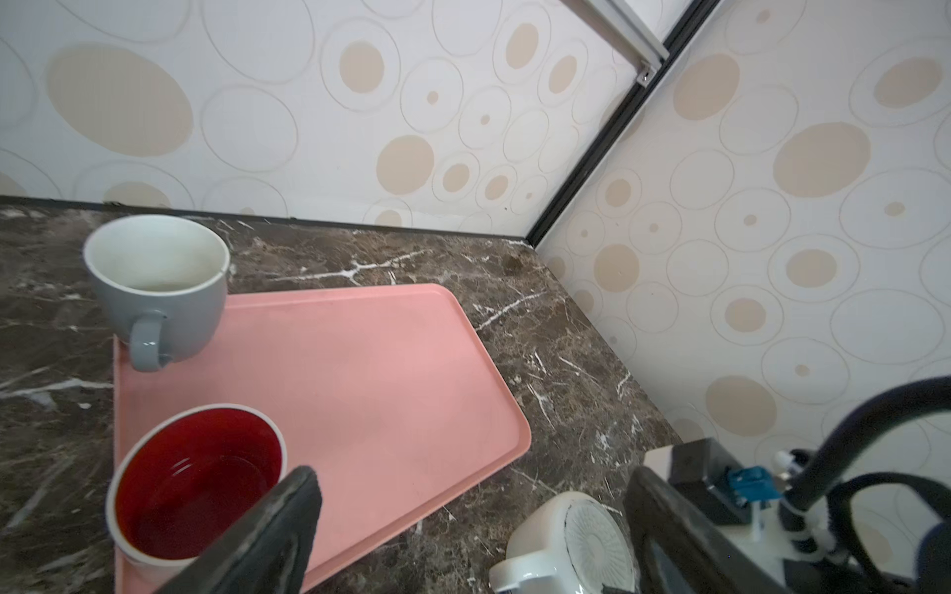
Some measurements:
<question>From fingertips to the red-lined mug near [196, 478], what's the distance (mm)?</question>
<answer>268</answer>
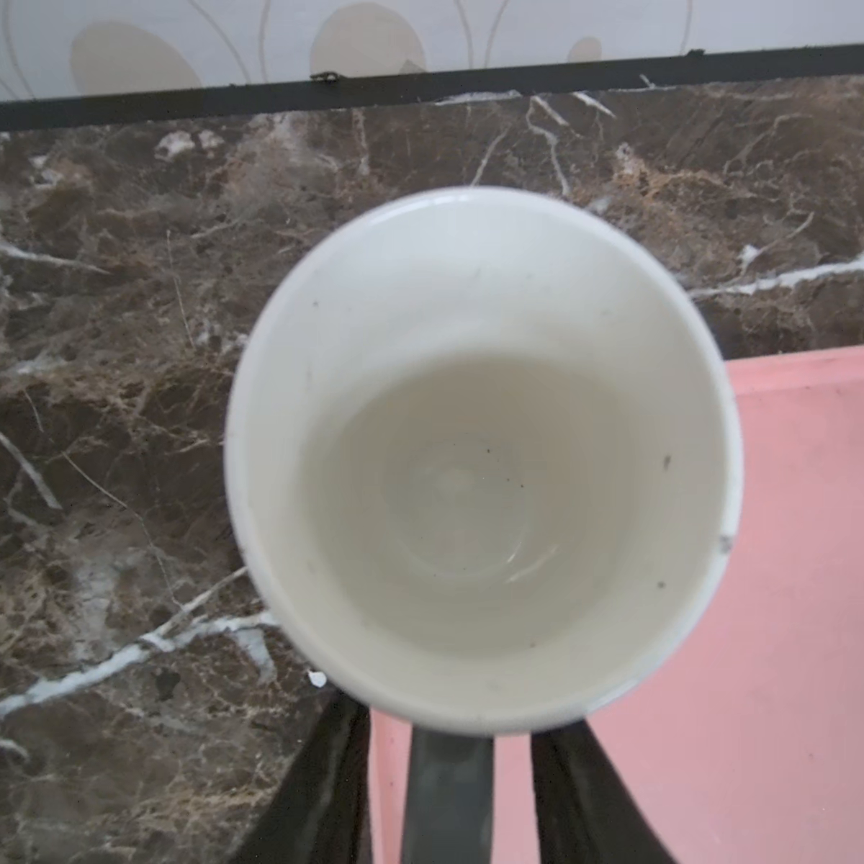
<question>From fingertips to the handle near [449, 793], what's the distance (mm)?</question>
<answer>20</answer>
